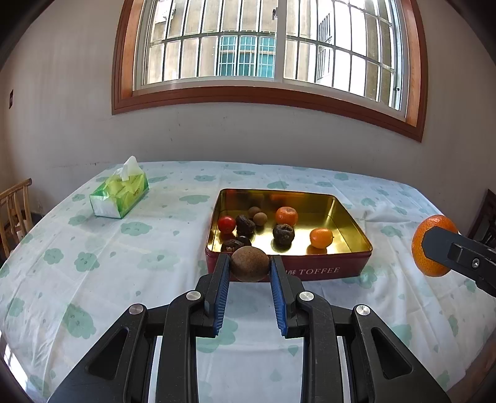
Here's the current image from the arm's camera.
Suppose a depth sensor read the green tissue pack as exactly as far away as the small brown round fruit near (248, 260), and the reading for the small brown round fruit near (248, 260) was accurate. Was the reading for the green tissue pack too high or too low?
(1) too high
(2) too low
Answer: 2
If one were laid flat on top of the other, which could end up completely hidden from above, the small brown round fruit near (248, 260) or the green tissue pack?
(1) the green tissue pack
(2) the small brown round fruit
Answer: 2
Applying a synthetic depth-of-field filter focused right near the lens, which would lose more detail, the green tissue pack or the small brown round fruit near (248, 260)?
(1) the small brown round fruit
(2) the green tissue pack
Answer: 2
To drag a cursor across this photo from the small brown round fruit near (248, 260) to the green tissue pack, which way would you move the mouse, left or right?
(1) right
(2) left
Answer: 2
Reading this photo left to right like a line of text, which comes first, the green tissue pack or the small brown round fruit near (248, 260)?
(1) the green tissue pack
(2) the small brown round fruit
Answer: 1
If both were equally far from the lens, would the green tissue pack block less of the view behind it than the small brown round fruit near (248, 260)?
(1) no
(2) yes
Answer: 1
